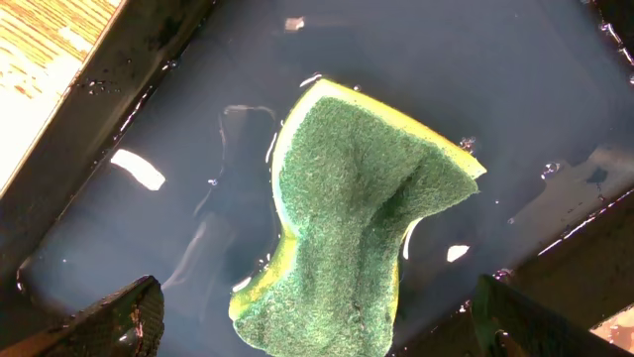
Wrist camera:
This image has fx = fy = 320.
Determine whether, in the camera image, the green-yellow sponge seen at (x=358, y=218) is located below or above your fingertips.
Above.

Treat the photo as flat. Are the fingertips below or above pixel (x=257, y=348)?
Above.

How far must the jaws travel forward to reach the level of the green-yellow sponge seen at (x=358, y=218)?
2.6 cm.

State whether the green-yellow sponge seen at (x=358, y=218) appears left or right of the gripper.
Right.

